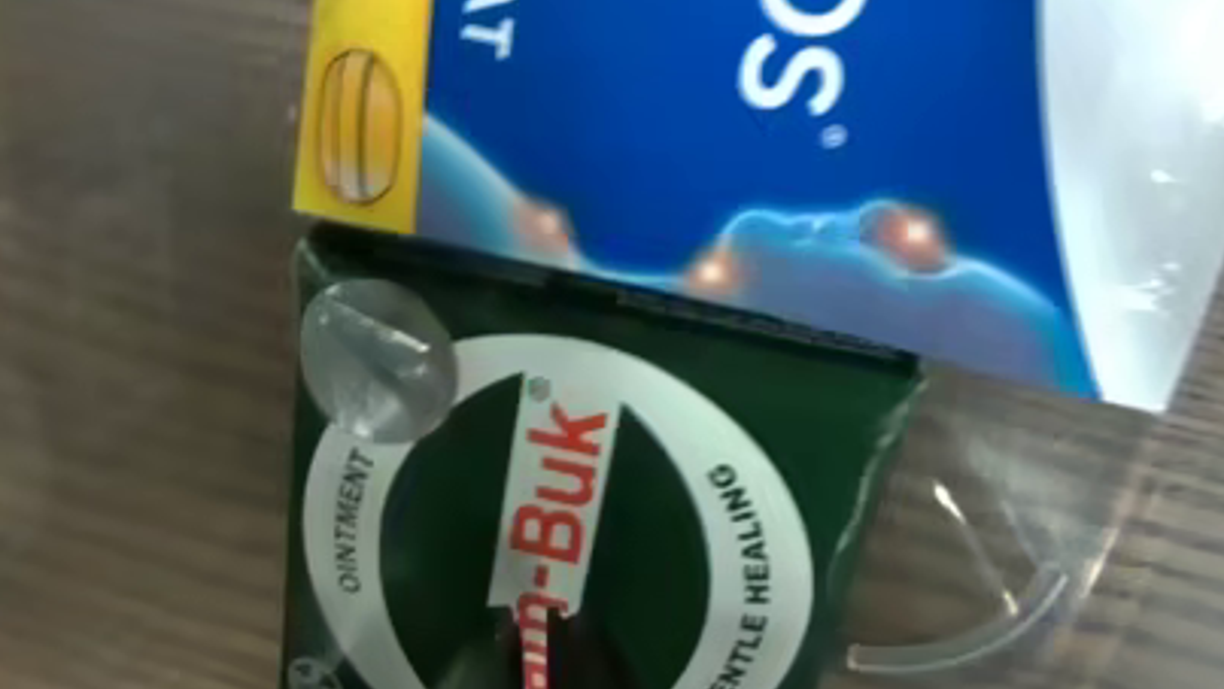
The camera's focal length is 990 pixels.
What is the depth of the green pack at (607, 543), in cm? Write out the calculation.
Real size ≈ 5.8 cm
Edge pixels: (295, 471), (842, 598)
Size in pixels = √((842 − 295)² + (598 − 471)²) = 562 px
Distance from the camera = focal length × real size / size in pixels = 990 × 5.8 / 562 = 10.2 cm
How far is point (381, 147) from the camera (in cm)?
8.9
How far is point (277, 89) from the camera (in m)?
0.124
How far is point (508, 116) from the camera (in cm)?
8.5
